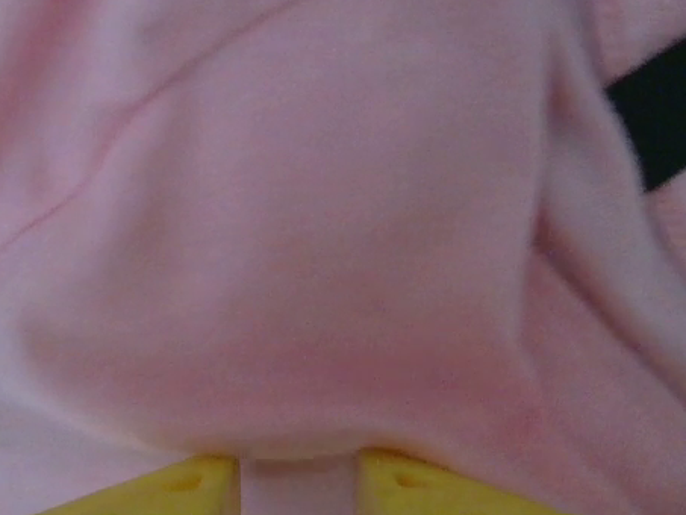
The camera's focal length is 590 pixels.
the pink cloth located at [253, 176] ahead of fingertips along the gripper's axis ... 2.9 centimeters.
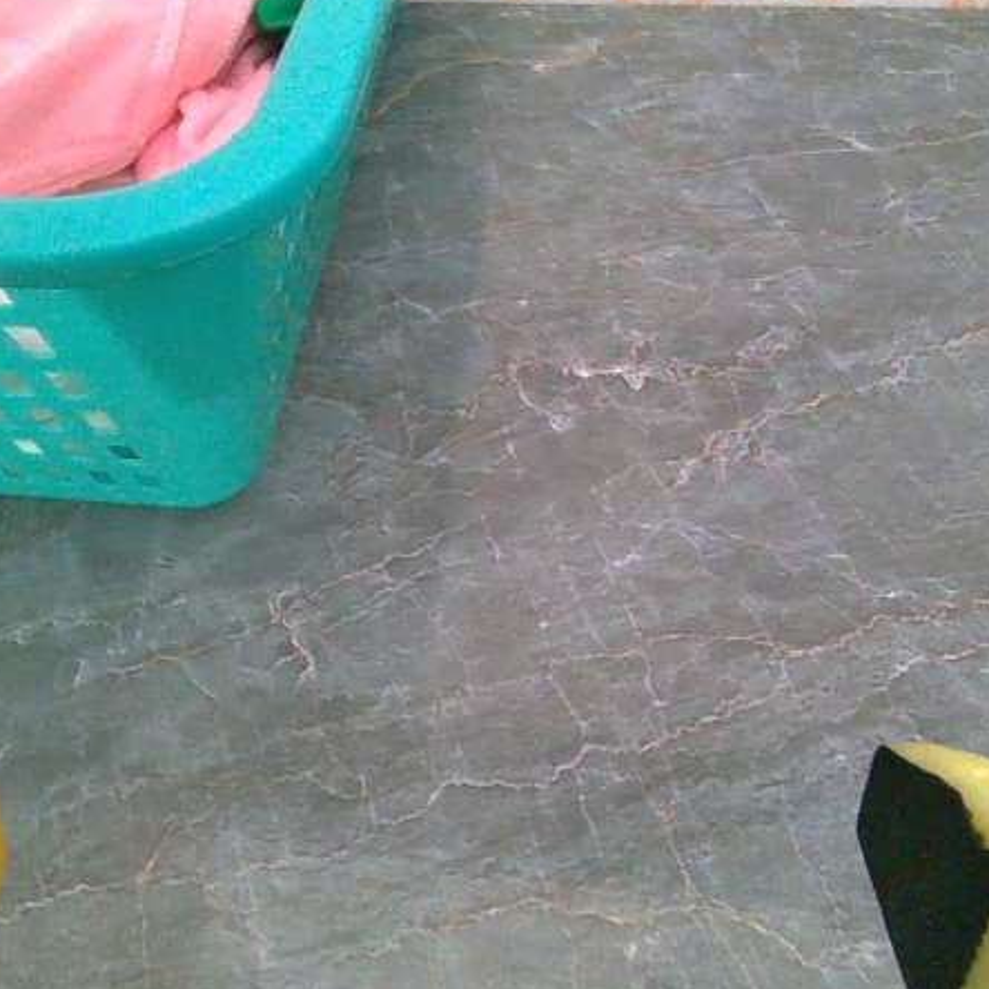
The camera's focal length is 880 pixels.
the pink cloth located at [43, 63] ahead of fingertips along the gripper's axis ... 16.9 centimeters.
